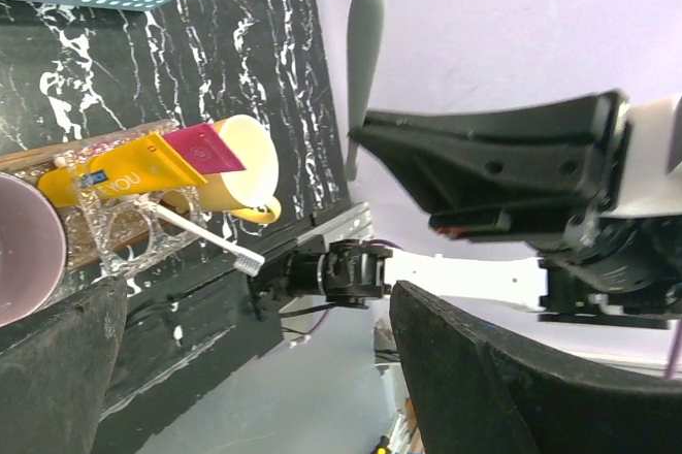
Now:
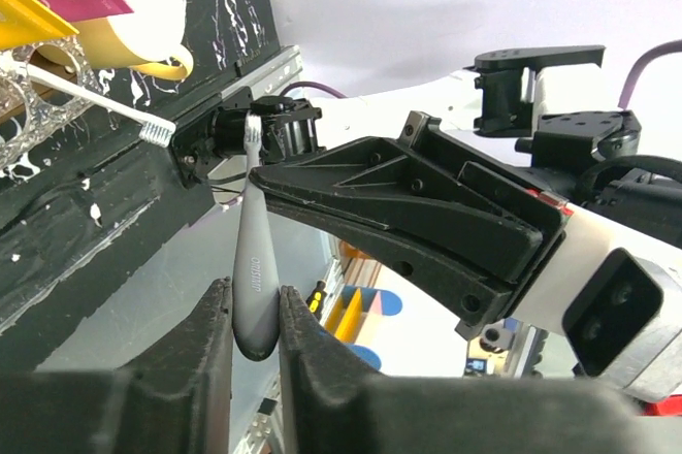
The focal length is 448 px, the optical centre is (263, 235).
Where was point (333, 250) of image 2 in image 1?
[399, 404]
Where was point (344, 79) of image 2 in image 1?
[408, 235]
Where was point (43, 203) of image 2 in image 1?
[137, 320]
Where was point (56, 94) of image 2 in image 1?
[171, 227]
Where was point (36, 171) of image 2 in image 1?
[137, 291]
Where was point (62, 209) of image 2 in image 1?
[151, 327]
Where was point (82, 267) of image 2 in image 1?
[159, 383]
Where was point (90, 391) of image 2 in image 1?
on the gripper
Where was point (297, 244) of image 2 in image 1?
[361, 392]
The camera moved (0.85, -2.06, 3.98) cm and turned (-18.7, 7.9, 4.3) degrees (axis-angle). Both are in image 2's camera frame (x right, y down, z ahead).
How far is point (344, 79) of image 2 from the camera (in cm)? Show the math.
In image 1: (408, 235)
Lens distortion: small
With the camera's turn undone = (408, 235) rotated by (18.7, -7.9, -4.3) degrees = (342, 77)
Shift in x = 342 - 344 = -2 px, too small to triangulate
Estimated depth ~ 78.5 cm
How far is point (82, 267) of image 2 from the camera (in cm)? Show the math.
In image 1: (159, 383)
Lens distortion: small
With the camera's turn undone = (159, 383) rotated by (18.7, -7.9, -4.3) degrees = (105, 244)
Shift in x = 105 - 82 = 23 px
Pixels from centre = 105 - 263 = -158 px
Depth = (focal length * move right - pixels from centre * move ahead) / shift = (448 * 0.85 - (-158) * 3.98) / 23 = (380.8 - (-628.84)) / 23 = 1009.64 / 23 = 43.9 cm
